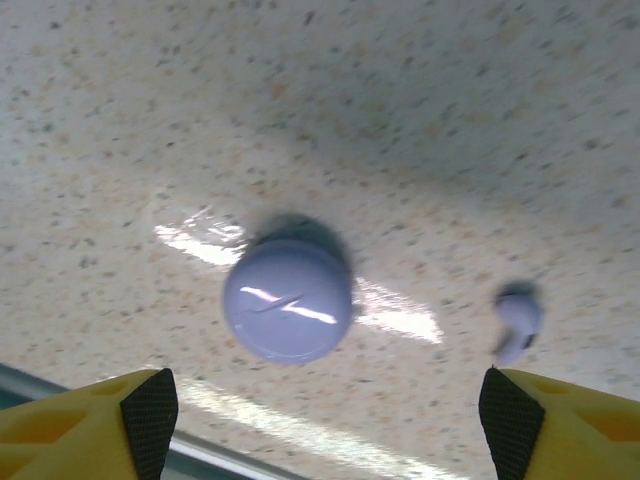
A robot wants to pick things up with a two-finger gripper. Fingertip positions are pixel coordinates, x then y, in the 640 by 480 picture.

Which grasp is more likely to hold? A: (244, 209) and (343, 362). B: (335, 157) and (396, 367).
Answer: A

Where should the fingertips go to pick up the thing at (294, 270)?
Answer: [[202, 266], [377, 321]]

